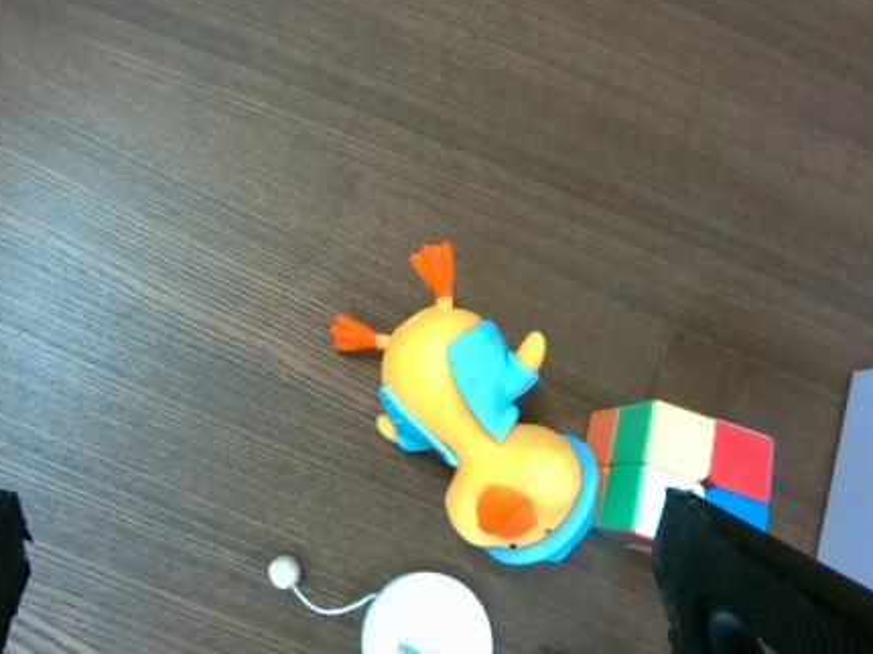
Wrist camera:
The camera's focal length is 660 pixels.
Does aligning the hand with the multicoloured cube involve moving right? yes
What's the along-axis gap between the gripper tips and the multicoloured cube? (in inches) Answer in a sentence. Along where the gripper points, the separation between its tips and the multicoloured cube is 4.7 inches.
